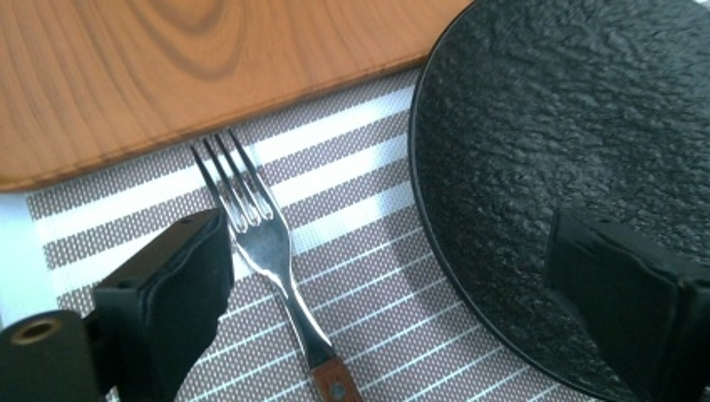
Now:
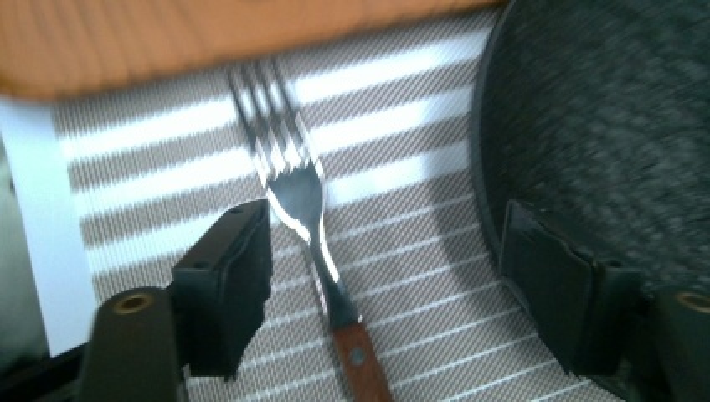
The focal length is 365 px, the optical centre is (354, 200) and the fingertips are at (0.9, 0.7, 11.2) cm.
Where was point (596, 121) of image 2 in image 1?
[518, 150]
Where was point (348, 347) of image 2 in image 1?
[327, 383]
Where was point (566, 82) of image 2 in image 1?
[487, 121]
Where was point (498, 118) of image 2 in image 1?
[433, 156]
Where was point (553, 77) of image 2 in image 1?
[475, 118]
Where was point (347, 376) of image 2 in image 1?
out of view
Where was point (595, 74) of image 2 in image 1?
[509, 112]
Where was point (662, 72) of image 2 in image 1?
[562, 105]
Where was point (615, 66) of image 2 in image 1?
[523, 104]
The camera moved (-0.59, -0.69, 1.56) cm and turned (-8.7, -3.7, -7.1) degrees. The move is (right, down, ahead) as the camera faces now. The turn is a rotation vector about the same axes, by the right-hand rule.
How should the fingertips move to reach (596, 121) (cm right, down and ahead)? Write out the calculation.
Same point in image 1: (518, 150)
Lens distortion: small
With the camera's turn undone = (518, 150) rotated by (8.7, 3.7, 7.1) degrees = (561, 113)
Disparity in x = 561 - 596 = -35 px
Pixels from centre = 561 - 354 = 207 px
Depth = (focal length × move right - pixels from centre × move ahead) / disparity = (365 × (-0.59) - 207 × 1.56) / (-35) = (-215.35 - 322.92) / (-35) = -538.27 / (-35) = 15.4 cm
Right of the camera = (x - centre x) × depth / focal length = (596 - 354) × 15.4 / 365 = 10.2 cm
Down from the camera = (y - centre y) × depth / focal length = (121 - 200) × 15.4 / 365 = -3.3 cm
Offset = (right, down, depth) - fingertips = (10.2, -3.3, 15.4) - (0.9, 0.7, 11.2) = (9.3, -4.0, 4.2) cm
Between the fingers? no
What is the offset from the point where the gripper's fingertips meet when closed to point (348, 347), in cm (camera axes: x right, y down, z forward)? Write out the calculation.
Same point in image 1: (327, 383)
Lens distortion: small
With the camera's turn undone = (327, 383) rotated by (8.7, 3.7, 7.1) degrees = (334, 315)
Disparity in y = 315 - 347 = -32 px
Pixels from centre = 315 - 200 = 115 px
Depth = (focal length × move down - pixels from centre × move ahead) / disparity = (365 × (-0.69) - 115 × 1.56) / (-32) = (-251.85 - 179.4) / (-32) = -431.25 / (-32) = 13.5 cm
Right of the camera = (x - centre x) × depth / focal length = (348 - 354) × 13.5 / 365 = -0.2 cm
Down from the camera = (y - centre y) × depth / focal length = (347 - 200) × 13.5 / 365 = 5.4 cm
Offset = (right, down, depth) - fingertips = (-0.2, 5.4, 13.5) - (0.9, 0.7, 11.2) = (-1.1, 4.7, 2.3) cm
Between the fingers? no
